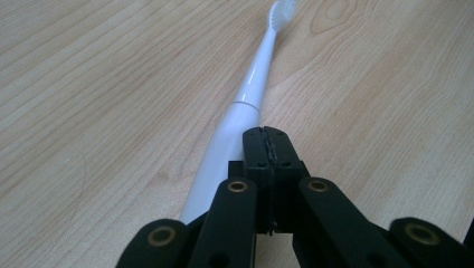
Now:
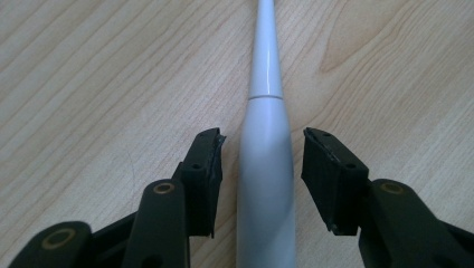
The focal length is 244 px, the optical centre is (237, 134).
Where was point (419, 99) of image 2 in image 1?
[350, 111]
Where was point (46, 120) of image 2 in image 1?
[12, 122]
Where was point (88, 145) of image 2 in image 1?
[47, 145]
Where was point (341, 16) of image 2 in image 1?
[280, 47]
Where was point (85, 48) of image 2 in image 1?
[62, 66]
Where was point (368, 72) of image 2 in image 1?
[304, 88]
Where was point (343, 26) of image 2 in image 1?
[282, 54]
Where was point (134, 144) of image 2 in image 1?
[91, 145]
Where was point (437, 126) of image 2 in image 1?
[369, 133]
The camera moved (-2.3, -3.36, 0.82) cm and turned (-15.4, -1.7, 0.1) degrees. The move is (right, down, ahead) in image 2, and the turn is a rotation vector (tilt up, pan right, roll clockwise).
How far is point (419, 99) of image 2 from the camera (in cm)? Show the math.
Same point in image 1: (350, 111)
Lens distortion: small
Without the rotation = (350, 111) rotated by (15.4, 1.7, -0.1) degrees = (367, 40)
Parallax in y = 40 − 99 = -59 px
Pixels from centre = 40 − 134 = -94 px
Depth = (focal length × move down − pixels from centre × move ahead) ÷ parallax = (244 × (-3.36) − (-94) × 0.82) ÷ (-59) = (-819.84 − (-77.08)) ÷ (-59) = -742.76 ÷ (-59) = 12.6 cm
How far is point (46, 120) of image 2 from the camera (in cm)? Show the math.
Same point in image 1: (12, 122)
Lens distortion: small
Without the rotation = (12, 122) rotated by (15.4, 1.7, -0.1) degrees = (14, 55)
Parallax in y = 55 − 120 = -65 px
Pixels from centre = 55 − 134 = -79 px
Depth = (focal length × move down − pixels from centre × move ahead) ÷ parallax = (244 × (-3.36) − (-79) × 0.82) ÷ (-65) = (-819.84 − (-64.78)) ÷ (-65) = -755.06 ÷ (-65) = 11.6 cm
